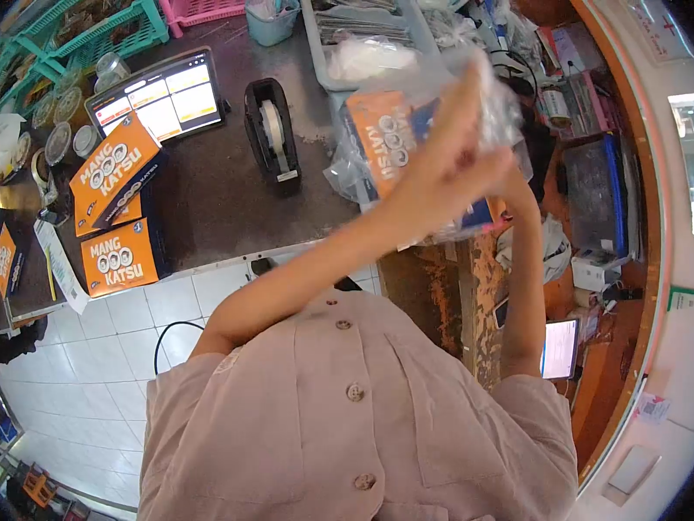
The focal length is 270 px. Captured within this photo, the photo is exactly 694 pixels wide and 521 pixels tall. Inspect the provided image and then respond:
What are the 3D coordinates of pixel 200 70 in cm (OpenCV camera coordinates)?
(-23.5, -30.9, 30.5)

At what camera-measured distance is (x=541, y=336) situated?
293mm

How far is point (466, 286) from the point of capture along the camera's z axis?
0.653 metres

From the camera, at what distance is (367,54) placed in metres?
0.402

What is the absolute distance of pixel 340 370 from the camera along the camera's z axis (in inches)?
7.64

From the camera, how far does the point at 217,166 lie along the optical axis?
0.426m

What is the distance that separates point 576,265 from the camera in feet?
2.413

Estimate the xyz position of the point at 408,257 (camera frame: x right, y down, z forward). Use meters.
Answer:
(0.302, -0.017, 1.300)

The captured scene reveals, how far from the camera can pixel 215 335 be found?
24.5cm

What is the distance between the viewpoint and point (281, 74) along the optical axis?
45.0 centimetres

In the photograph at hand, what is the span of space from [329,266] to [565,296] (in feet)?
3.376

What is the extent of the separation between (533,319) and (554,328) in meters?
0.588

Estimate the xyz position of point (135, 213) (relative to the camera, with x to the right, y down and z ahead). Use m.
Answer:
(-0.350, -0.077, 0.336)

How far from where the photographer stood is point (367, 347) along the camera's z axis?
0.724ft
